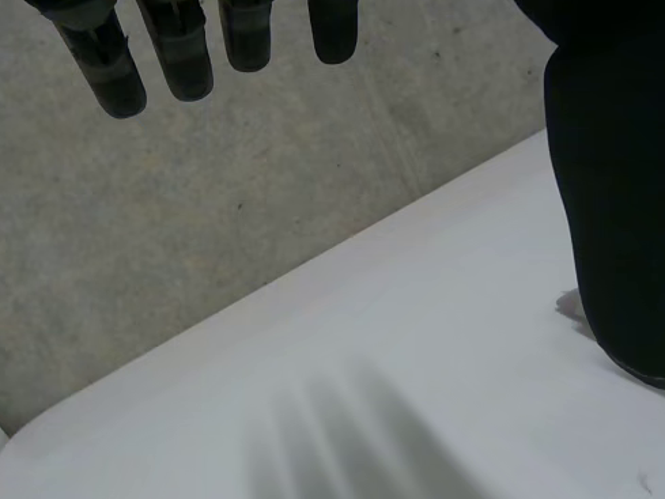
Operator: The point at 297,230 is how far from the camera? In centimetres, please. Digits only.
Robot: 66.6
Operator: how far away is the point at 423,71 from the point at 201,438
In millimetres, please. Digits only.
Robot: 510
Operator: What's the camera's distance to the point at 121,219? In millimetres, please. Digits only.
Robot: 616
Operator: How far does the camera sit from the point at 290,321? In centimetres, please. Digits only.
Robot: 50.6
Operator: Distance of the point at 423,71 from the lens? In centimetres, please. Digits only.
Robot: 67.2
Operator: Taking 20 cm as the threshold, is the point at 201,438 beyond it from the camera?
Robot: yes
